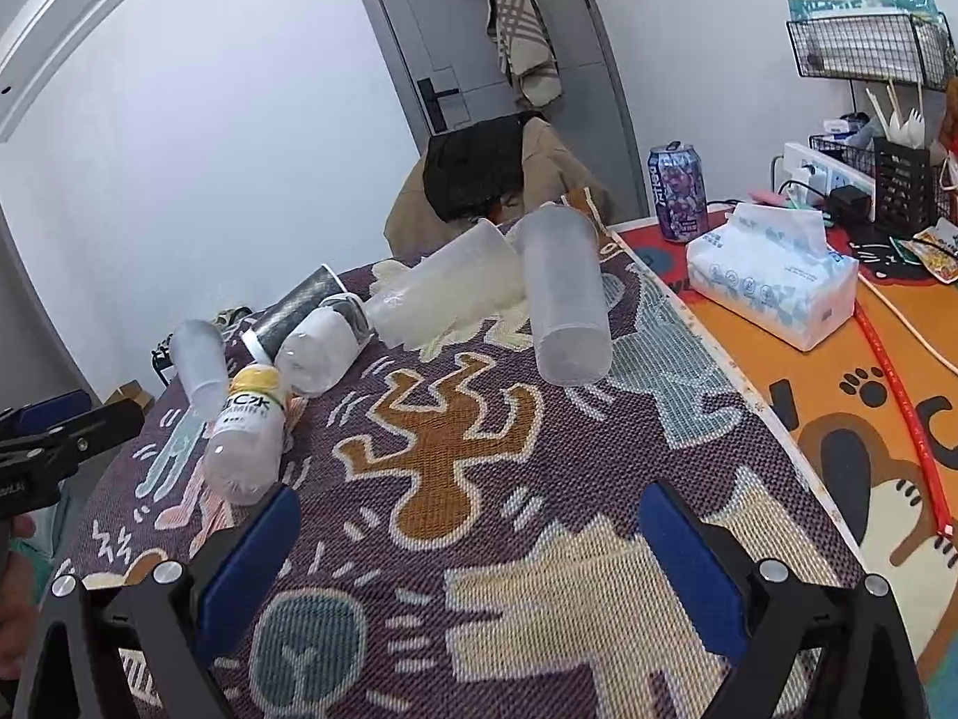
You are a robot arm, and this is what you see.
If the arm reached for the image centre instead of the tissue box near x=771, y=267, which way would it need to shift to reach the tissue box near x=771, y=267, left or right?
right
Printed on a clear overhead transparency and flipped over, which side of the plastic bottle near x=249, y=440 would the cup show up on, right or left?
left
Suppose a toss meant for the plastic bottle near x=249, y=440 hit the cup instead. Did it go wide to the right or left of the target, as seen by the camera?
right
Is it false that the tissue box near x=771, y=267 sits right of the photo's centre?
no
